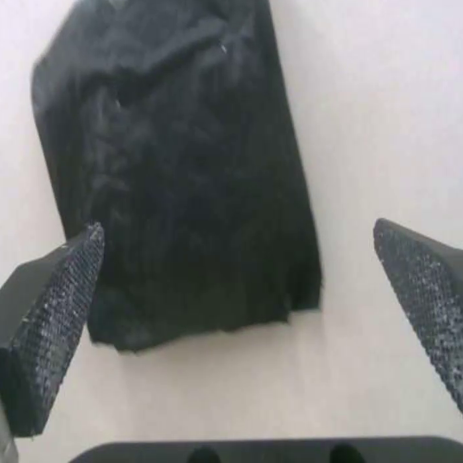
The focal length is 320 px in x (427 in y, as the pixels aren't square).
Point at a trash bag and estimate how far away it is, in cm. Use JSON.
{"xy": [161, 107], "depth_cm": 35.7}
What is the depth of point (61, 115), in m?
0.391
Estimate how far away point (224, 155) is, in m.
0.354
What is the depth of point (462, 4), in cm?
30.1
